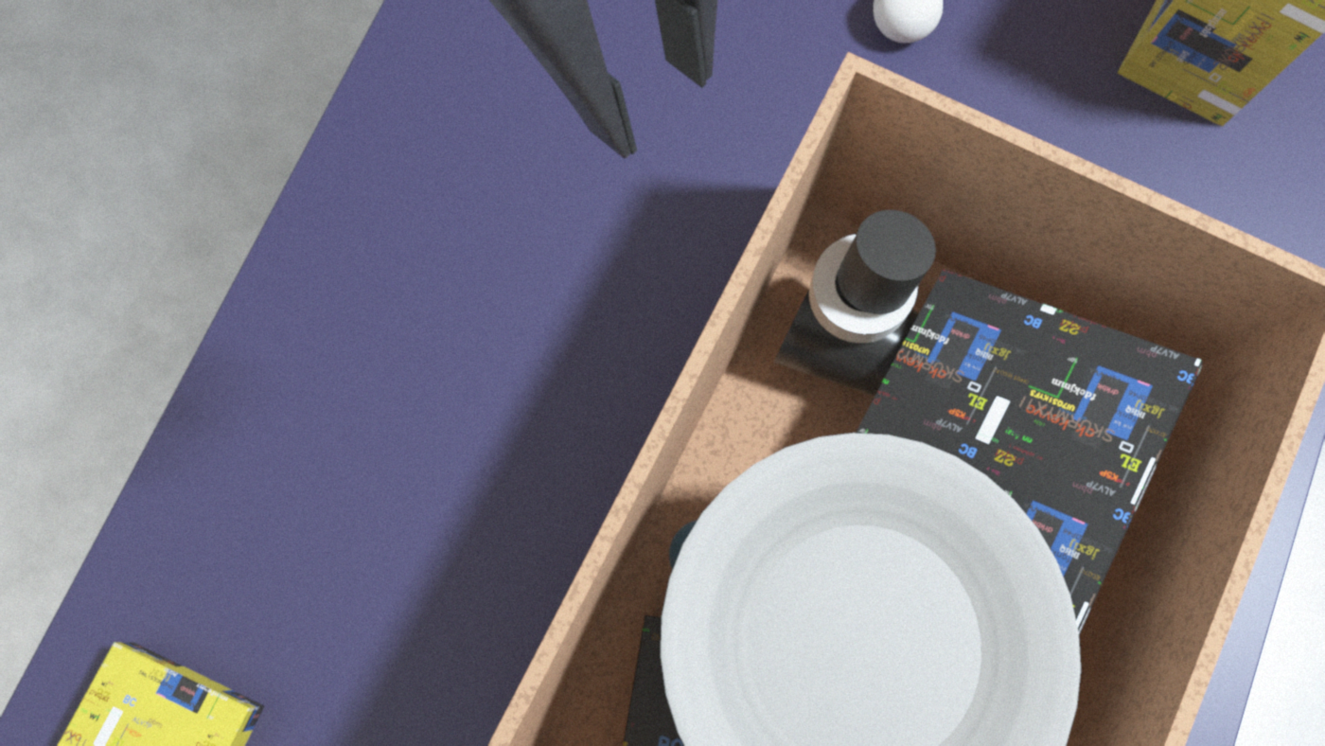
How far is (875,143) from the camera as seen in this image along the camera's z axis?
0.61 m

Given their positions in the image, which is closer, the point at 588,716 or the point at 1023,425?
the point at 1023,425

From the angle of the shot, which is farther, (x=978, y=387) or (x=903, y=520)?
(x=978, y=387)

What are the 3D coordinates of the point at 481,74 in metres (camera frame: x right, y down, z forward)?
(-0.116, -0.191, 0.741)

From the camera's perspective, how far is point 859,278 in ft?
1.90

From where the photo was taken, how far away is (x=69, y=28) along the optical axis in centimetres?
156.4

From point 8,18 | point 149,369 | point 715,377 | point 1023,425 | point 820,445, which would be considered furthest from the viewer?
point 8,18

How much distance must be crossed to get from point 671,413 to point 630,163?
0.26 metres

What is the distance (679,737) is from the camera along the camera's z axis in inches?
24.29

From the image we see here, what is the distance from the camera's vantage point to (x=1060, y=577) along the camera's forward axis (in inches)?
21.36

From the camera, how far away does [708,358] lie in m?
0.52

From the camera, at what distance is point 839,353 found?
0.64 metres

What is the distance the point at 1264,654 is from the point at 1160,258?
1.01 meters

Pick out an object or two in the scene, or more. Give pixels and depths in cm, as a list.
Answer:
- cylinder (886, 261): 56.9 cm

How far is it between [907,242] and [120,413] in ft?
3.88

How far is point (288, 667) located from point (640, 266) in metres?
0.31

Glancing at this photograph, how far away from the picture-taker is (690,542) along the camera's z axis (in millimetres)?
530

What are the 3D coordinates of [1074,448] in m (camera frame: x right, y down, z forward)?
(0.206, 0.038, 0.577)
